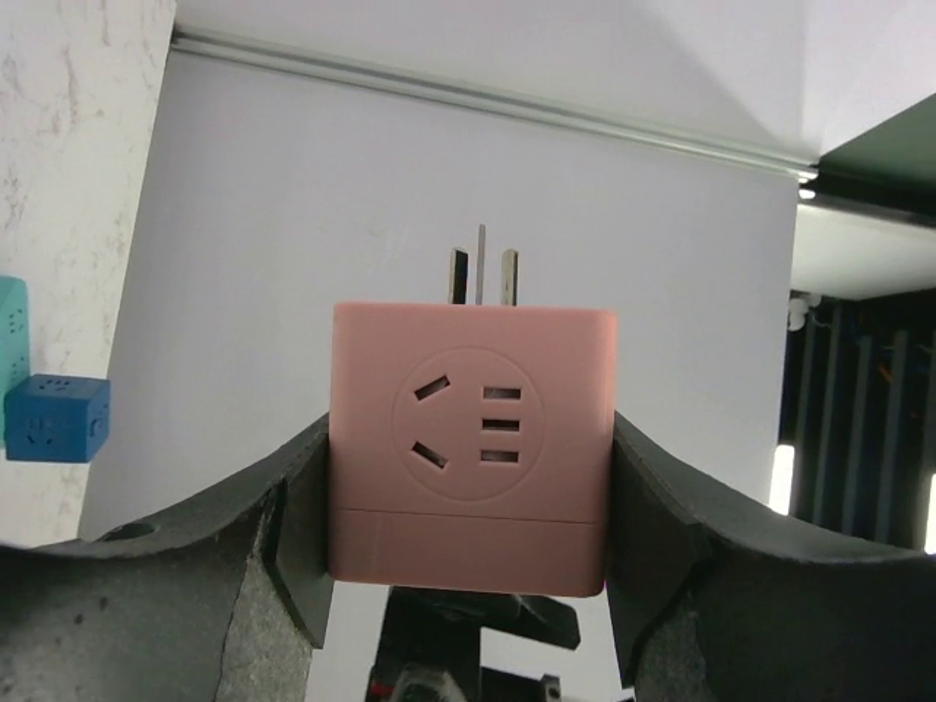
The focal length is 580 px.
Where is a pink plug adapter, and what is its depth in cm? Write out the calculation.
Location: (473, 417)
Edges: (464, 589), (476, 304)
Apparent span = √((476 - 464)² + (589 - 304)²) = 285 px
Real span ≈ 5.7 cm
Distance from the camera = focal length × real span / apparent span = 580 × 5.7 / 285 = 11.6 cm
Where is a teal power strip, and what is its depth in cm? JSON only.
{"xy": [15, 300], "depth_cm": 45.6}
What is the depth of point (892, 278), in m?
1.770
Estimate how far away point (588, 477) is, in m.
0.114
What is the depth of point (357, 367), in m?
0.118
